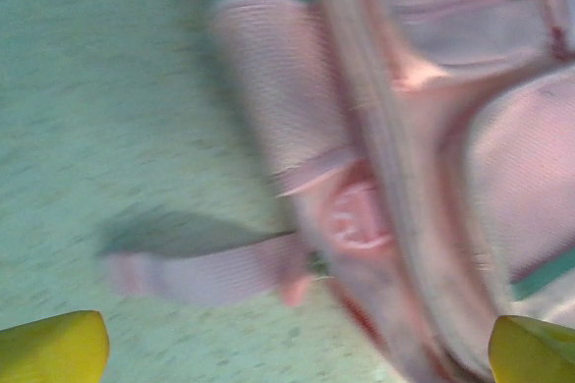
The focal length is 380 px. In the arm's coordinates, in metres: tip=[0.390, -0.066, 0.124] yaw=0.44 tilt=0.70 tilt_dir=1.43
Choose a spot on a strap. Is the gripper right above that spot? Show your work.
Strap: at (203, 274)
Going straight down, the gripper lands at: (207, 282)
Gap right in the picture ≈ -0.001 m
Gap up in the picture ≈ 0.004 m
Picture right, in the arm's axes = (cos(yaw), sin(yaw)) = (cos(0.44), sin(0.44)) = (0.905, 0.426)
Picture up, in the arm's axes = (-sin(yaw), cos(yaw)) = (-0.426, 0.905)
Move = gap right × picture right + gap up × picture up = -0.001 × (0.905, 0.426) + 0.004 × (-0.426, 0.905) = (-0.003, 0.003) m
Goal = tip + move = (0.390, -0.066) + (-0.003, 0.003) = (0.387, -0.063) m
Distance to move = √((-0.003)² + 0.003²) = 0.004 m
Lined up (within 0.02 m)? 0.004 < 0.02, so yes
